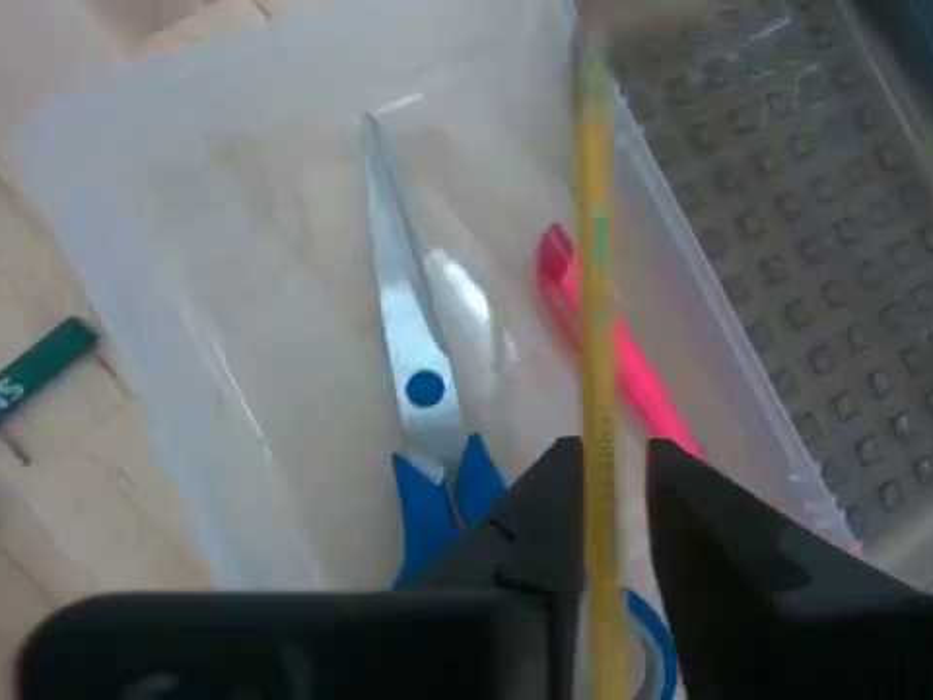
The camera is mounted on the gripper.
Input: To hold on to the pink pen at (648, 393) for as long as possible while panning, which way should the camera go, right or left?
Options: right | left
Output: right
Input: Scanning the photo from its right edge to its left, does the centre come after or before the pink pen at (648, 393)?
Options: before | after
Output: after
